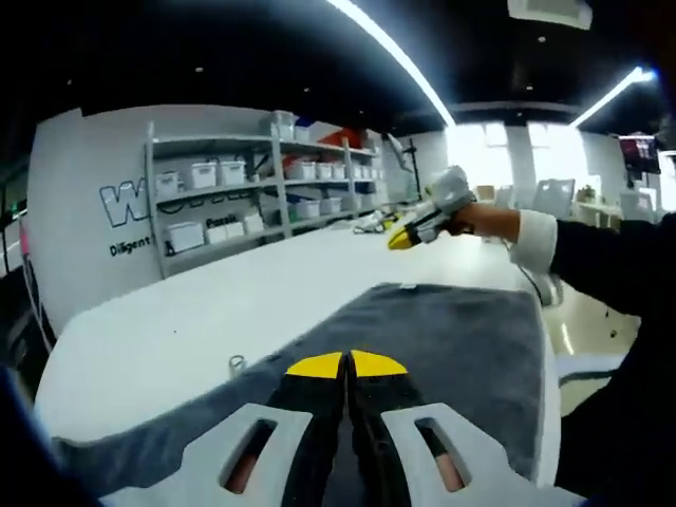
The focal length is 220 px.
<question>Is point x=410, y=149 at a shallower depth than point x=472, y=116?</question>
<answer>Yes</answer>
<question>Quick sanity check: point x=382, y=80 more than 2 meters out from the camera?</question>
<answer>Yes</answer>
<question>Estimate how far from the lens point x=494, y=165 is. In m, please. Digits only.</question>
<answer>4.23</answer>
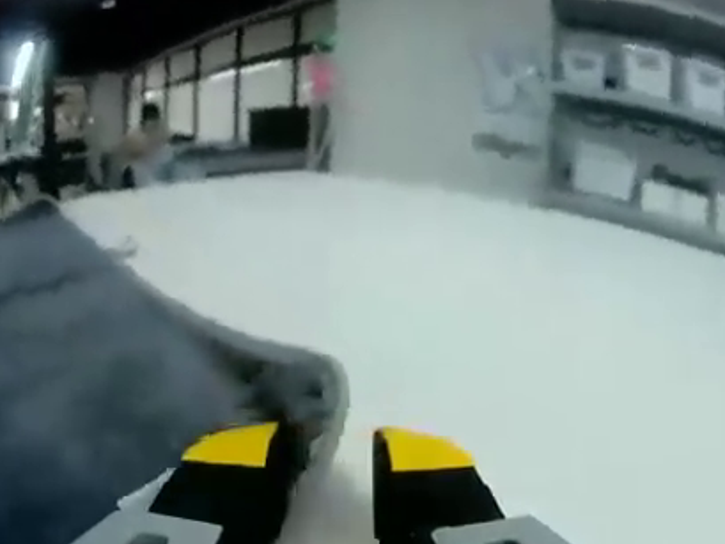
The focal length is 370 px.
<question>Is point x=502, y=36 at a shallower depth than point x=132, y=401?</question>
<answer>No</answer>
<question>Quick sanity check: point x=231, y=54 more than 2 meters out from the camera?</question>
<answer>Yes</answer>
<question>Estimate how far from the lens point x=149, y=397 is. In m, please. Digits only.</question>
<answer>0.13</answer>
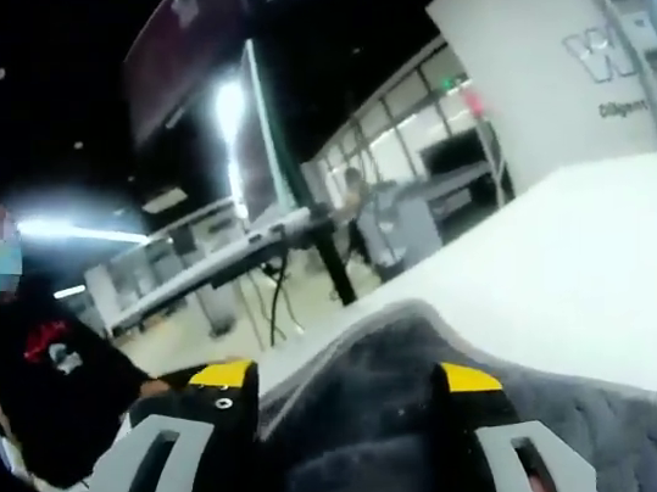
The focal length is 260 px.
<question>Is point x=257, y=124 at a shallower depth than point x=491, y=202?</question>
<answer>Yes</answer>
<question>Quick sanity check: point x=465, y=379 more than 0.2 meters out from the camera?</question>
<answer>No</answer>
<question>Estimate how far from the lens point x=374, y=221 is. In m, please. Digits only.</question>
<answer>2.33</answer>
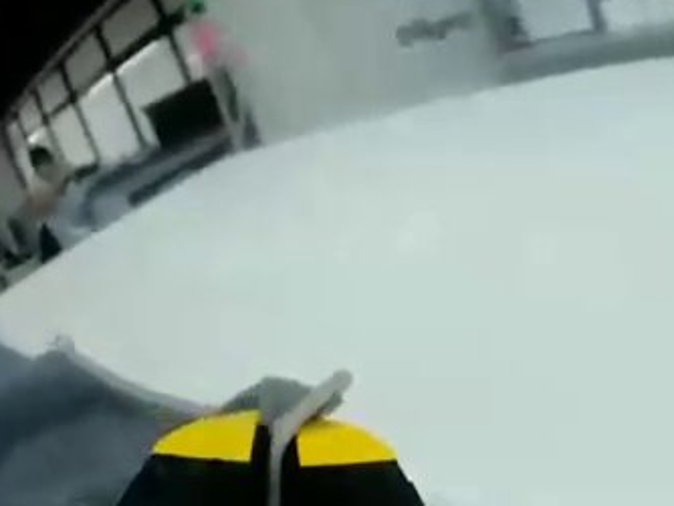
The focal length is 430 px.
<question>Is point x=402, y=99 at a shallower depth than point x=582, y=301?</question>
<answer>No</answer>
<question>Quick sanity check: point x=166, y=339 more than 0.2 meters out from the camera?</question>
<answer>Yes</answer>
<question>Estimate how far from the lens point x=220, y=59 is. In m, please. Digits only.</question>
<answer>2.63</answer>
